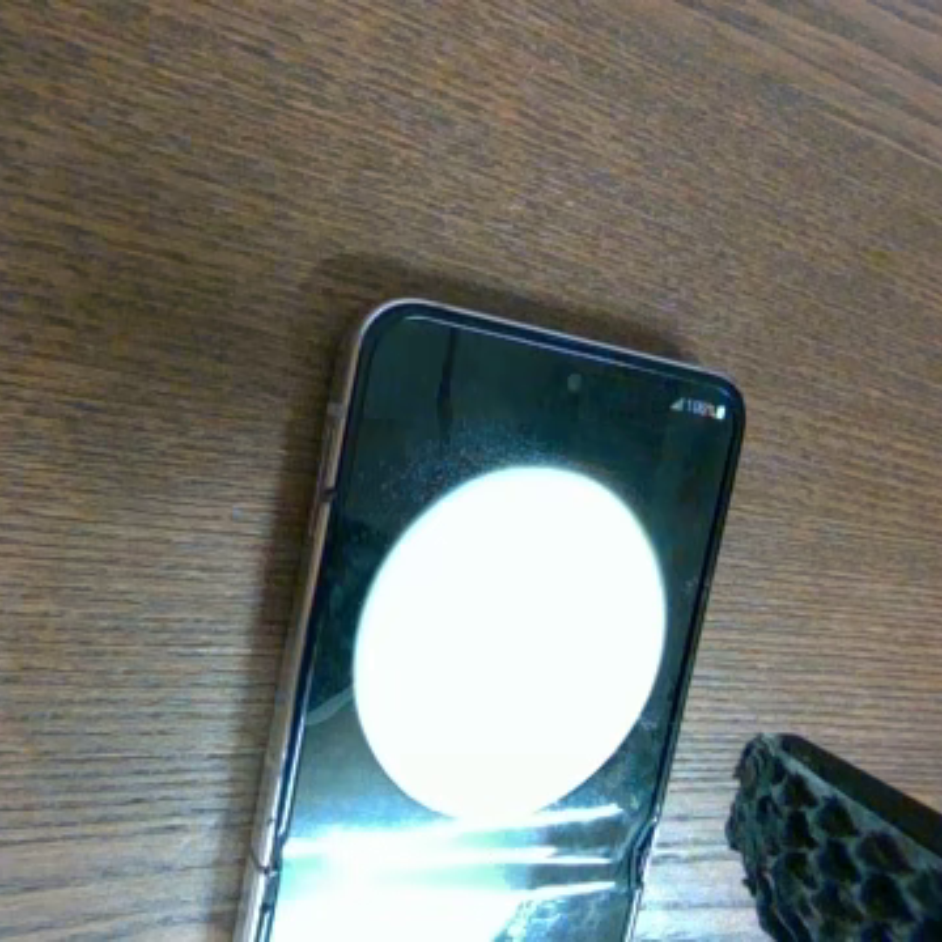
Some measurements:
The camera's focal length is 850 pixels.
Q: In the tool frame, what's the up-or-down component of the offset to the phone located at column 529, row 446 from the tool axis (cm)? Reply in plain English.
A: On the wrist cam picture, the phone located at column 529, row 446 is away from where the fingers aim, vertically, by 2.0 centimetres up.
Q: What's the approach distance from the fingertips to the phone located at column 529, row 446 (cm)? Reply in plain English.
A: In the pointing direction, the distance still to close between the jaws and the phone located at column 529, row 446 is 4.4 centimetres.
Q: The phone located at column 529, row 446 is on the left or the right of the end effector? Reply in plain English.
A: Measured against the claw, the phone located at column 529, row 446 lies right.
